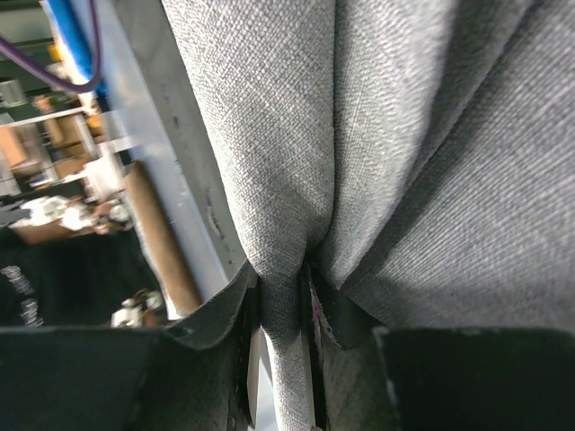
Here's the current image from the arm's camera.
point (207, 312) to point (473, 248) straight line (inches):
2.5
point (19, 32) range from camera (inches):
114.7
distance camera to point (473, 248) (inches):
3.0
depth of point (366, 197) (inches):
3.8
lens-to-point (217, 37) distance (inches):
3.4
